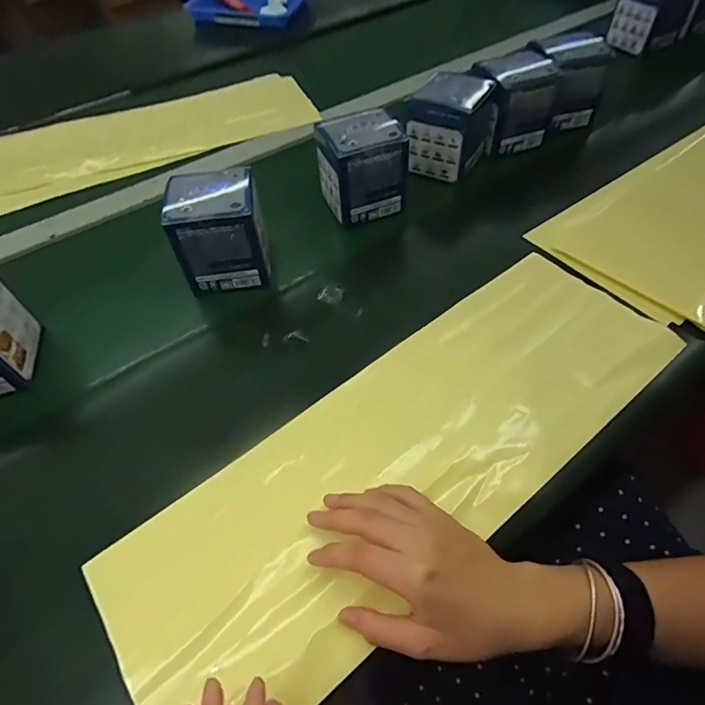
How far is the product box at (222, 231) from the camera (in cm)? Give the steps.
Edges: (205, 172), (222, 291)
Physical span ≈ 12.3 cm
Span in pixels = sqrt((222 - 205)^2 + (291 - 172)^2) = 120 px
Focal length ≈ 450 px
Depth = focal length * physical span / span in pixels = 450 * 12.3 / 120 = 46.1 cm
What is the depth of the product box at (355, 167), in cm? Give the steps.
Edges: (362, 112), (362, 223)
Physical span ≈ 12.8 cm
Span in pixels = 223 - 112 = 111 px
Depth = focal length * physical span / span in pixels = 450 * 12.8 / 111 = 51.9 cm
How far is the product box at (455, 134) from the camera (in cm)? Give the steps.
Edges: (450, 71), (450, 183)
Physical span ≈ 13.7 cm
Span in pixels = 183 - 71 = 112 px
Depth = focal length * physical span / span in pixels = 450 * 13.7 / 112 = 55.0 cm
